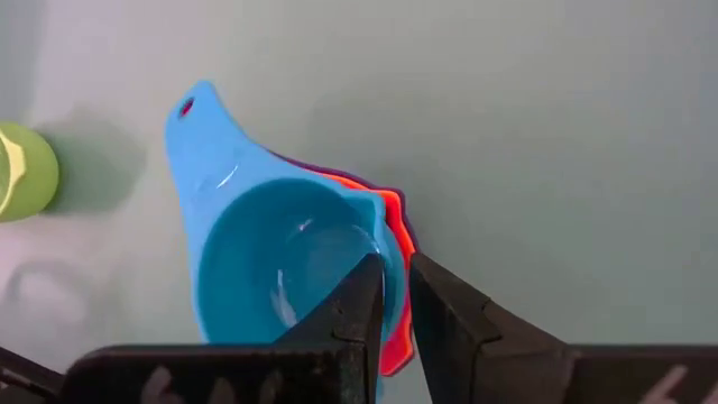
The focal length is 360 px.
Q: For the log: distance between the surface at 527,47 and the surface at 549,49?
A: 1.0 centimetres.
Q: Is it more than 40 centimetres from the camera to the surface at 74,240? (yes/no)
A: No.
Q: Distance from camera: which is greater, the surface at 99,143 or the surface at 545,95?
A: The surface at 99,143.
Q: From this vantage point, how far off is the surface at 549,49?
A: 17.2 centimetres.
Q: how far away is the surface at 407,107 from the camera in this shot
A: 18.5 centimetres.
